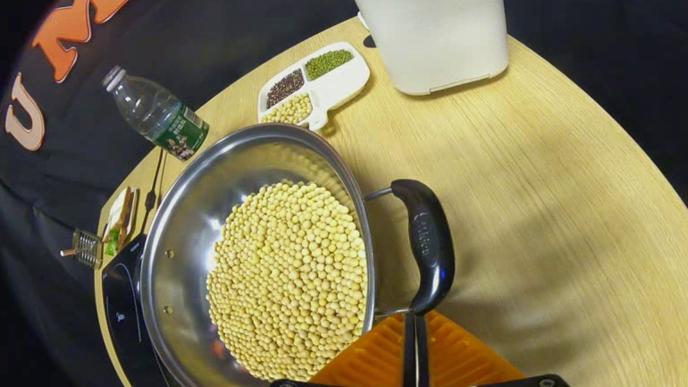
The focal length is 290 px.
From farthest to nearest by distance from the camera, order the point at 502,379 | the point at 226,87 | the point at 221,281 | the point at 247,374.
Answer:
the point at 226,87, the point at 221,281, the point at 247,374, the point at 502,379

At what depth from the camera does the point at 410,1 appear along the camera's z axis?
164 millimetres

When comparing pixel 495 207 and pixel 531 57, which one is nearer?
pixel 495 207

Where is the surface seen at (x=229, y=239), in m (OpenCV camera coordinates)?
(-0.125, 0.054, 0.287)

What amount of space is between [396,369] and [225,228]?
26.0cm

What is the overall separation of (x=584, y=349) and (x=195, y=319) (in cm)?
35.0

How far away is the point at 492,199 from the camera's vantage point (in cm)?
18.6

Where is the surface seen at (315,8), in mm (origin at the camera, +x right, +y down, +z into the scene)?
(-86, -430, 480)

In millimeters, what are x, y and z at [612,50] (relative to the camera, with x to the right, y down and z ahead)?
(581, -383, 349)

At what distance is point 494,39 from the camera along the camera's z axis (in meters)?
0.186

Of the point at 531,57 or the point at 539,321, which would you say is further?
the point at 531,57

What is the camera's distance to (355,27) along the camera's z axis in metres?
0.426

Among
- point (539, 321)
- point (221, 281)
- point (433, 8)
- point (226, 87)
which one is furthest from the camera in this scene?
point (226, 87)

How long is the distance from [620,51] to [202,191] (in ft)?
2.734

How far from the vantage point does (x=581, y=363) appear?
10.2cm

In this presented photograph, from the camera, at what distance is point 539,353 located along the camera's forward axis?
0.400ft

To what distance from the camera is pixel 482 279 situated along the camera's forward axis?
6.50 inches

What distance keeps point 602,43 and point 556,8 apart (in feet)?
0.514

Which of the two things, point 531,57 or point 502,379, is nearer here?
point 502,379

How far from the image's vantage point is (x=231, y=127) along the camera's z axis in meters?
0.432

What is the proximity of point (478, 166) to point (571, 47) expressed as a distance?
0.662 metres

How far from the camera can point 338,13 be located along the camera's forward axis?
0.497 meters

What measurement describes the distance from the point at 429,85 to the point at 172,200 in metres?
0.302
